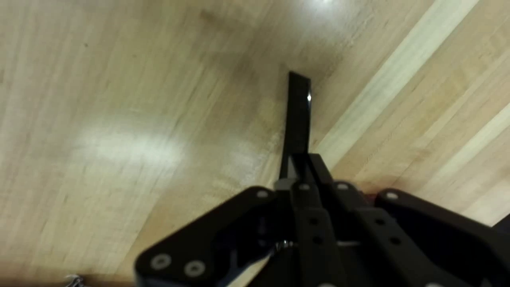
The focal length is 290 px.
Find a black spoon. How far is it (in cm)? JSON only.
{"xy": [298, 111], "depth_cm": 16.9}
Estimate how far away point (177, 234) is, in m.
0.094
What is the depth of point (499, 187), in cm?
30.8
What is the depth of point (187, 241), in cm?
9.1
